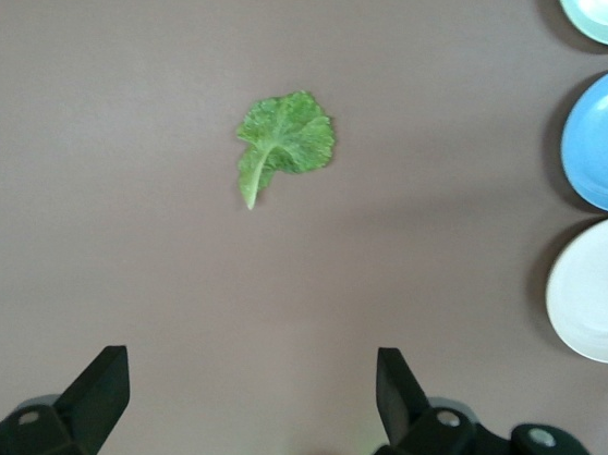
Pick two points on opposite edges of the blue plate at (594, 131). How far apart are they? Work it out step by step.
True size ≈ 15.8 cm
Opposite edges: (592, 85), (592, 204)
Size in the image = 204 − 85 = 119 px
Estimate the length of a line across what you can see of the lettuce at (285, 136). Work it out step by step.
True size ≈ 13.6 cm
Opposite edges: (239, 164), (324, 114)
Size in the image = √((324 − 239)² + (164 − 114)²) = 99 px
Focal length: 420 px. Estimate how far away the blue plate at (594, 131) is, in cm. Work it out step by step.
Depth = focal length × true size / size in the image = 420 × 15.8 / 119 = 55.8 cm
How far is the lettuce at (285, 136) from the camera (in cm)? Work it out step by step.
Depth = focal length × true size / size in the image = 420 × 13.6 / 99 = 57.7 cm
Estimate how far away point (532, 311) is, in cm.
62.8
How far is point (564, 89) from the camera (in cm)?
56.2
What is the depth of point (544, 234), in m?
0.60
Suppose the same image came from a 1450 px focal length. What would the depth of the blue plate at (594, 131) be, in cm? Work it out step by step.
Depth = focal length × true size / size in the image = 1450 × 15.8 / 119 = 192.5 cm
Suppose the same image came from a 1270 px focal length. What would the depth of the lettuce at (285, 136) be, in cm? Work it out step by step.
Depth = focal length × true size / size in the image = 1270 × 13.6 / 99 = 174.5 cm
